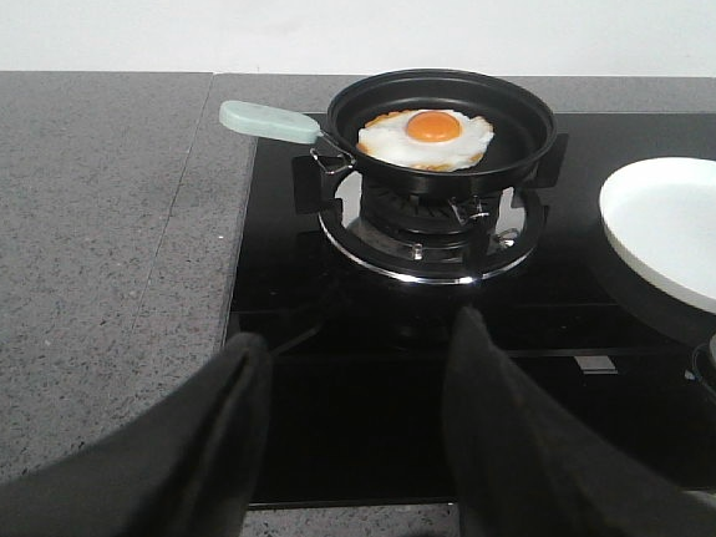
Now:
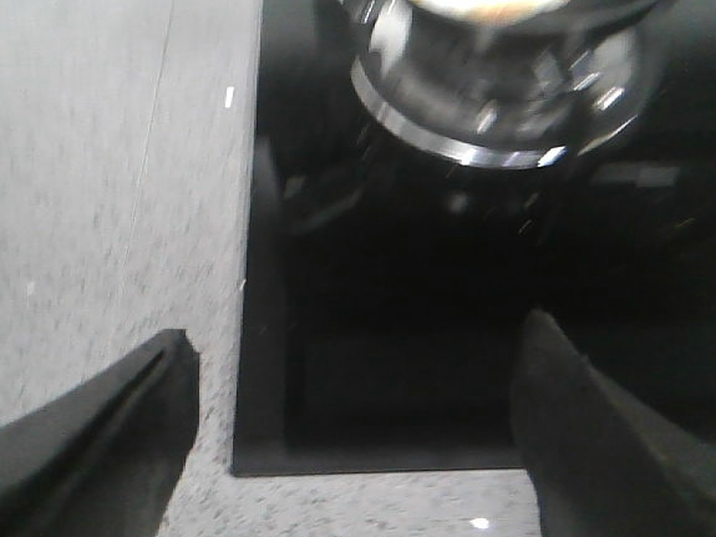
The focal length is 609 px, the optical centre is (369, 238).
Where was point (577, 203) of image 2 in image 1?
[488, 311]
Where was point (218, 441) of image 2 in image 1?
hidden
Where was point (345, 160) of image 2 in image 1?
[309, 279]
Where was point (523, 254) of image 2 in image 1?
[447, 346]
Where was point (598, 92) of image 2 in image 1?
[503, 235]
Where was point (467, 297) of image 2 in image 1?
[401, 376]
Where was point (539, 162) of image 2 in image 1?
[458, 281]
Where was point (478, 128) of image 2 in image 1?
[415, 256]
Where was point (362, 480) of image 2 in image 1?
[309, 517]
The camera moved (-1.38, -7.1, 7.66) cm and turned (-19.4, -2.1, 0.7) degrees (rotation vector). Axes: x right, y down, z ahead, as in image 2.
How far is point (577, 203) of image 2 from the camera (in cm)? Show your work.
Match in image 1: (488, 311)
Lens distortion: small
With the camera's turn undone = (488, 311) rotated by (19.4, 2.1, -0.7) degrees = (514, 100)
Parallax in y = 100 - 203 = -103 px
Pixels from centre = 100 - 238 = -138 px
Depth = (focal length * move down - pixels from centre * move ahead) / parallax = (609 * (-7.1) - (-138) * 7.66) / (-103) = (-4323.9 - (-1057.08)) / (-103) = -3266.82 / (-103) = 31.7 cm
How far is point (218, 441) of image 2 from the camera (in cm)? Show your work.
Match in image 1: hidden, so can't triangulate
Depth by eye ≈ 26.4 cm
